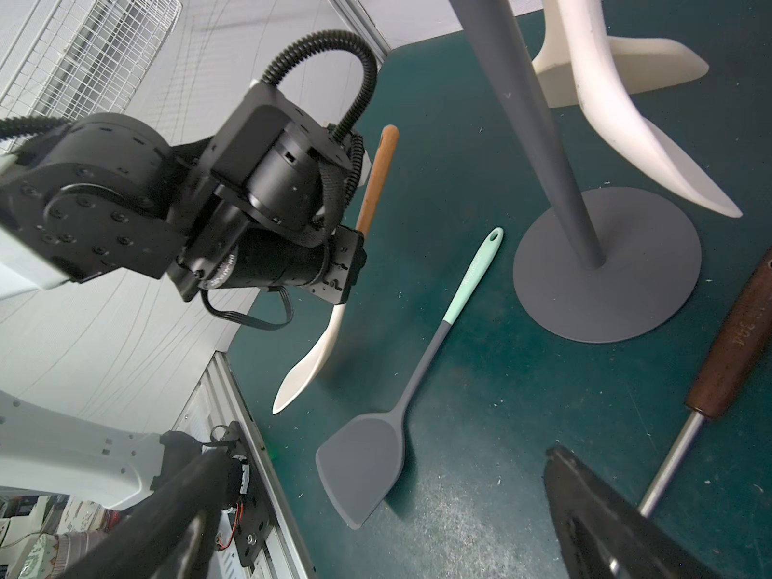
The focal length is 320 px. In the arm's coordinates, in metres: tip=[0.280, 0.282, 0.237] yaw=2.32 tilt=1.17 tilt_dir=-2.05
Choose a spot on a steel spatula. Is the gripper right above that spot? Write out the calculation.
Steel spatula: at (748, 331)
Spot straight below the gripper: (570, 498)
Offset right in the image ≈ 0.132 m
Offset up in the image ≈ 0.080 m
Image right, in the arm's axes = (cos(yaw), sin(yaw)) = (cos(2.32), sin(2.32)) = (-0.681, 0.732)
Image up, in the arm's axes = (-sin(yaw), cos(yaw)) = (-0.732, -0.681)
Move = offset right · image right + offset up · image up = 0.132 · (-0.681, 0.732) + 0.080 · (-0.732, -0.681) = (-0.148, 0.042) m
Goal = tip + move = (0.280, 0.282) + (-0.148, 0.042) = (0.132, 0.324) m
Distance to move = √((-0.148)² + 0.042²) = 0.154 m
Lined up (within 0.02 m)? 0.154 ≥ 0.02, so no
